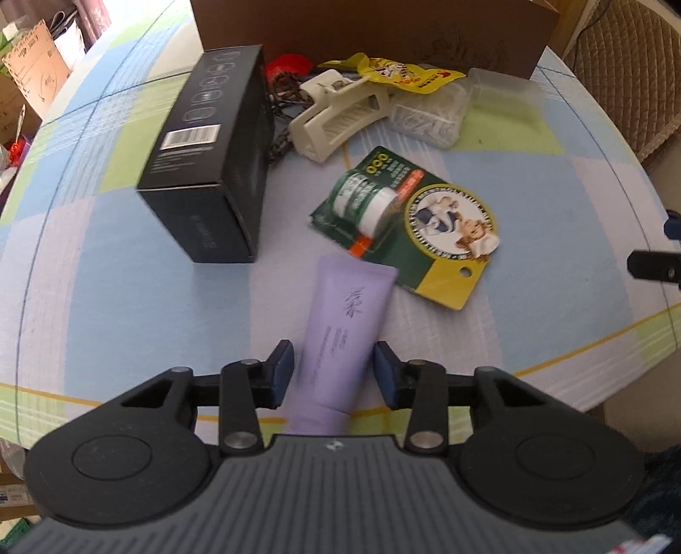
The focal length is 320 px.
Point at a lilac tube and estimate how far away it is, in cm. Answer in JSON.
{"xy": [345, 324], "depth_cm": 15.0}
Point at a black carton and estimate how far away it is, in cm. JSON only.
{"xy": [213, 158], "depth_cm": 12.5}
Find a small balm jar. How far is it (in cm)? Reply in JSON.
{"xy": [362, 204], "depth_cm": 17.4}
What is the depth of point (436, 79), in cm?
20.2
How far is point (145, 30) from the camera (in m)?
0.348
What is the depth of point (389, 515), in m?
0.040
